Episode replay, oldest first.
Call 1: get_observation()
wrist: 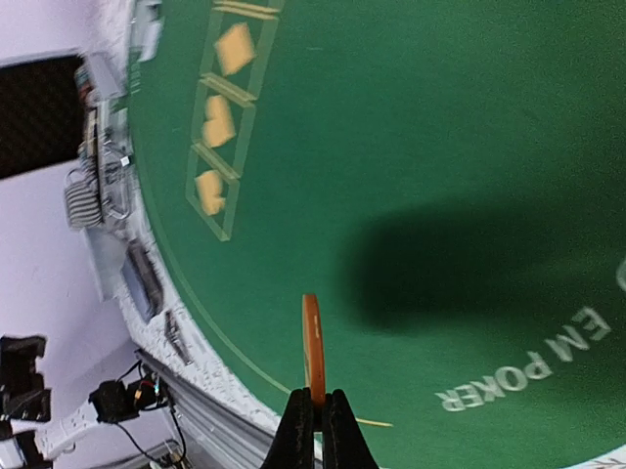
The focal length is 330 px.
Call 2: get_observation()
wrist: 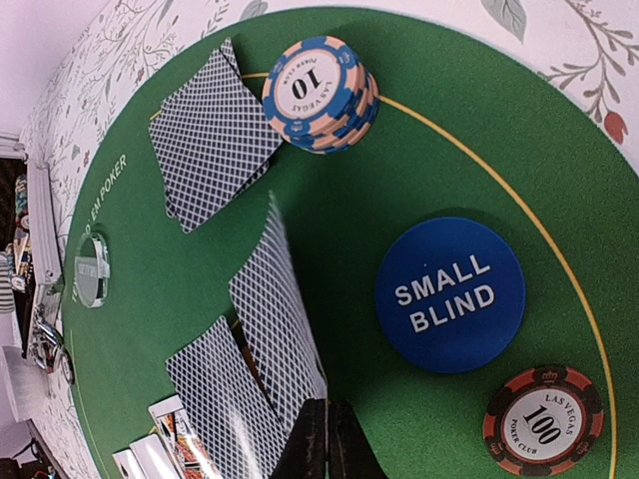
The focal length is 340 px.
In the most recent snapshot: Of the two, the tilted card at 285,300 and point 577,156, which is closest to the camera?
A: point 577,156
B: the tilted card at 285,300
A: point 577,156
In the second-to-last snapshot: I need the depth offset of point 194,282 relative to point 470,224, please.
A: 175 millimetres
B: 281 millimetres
A: 175 millimetres
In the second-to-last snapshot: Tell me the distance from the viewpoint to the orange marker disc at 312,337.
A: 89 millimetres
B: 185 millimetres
A: 89 millimetres
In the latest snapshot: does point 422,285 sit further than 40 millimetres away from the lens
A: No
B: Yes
B: Yes
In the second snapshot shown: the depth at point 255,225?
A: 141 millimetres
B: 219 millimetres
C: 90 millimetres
A: 141 millimetres
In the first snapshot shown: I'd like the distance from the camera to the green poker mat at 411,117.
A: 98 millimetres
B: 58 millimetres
A: 98 millimetres
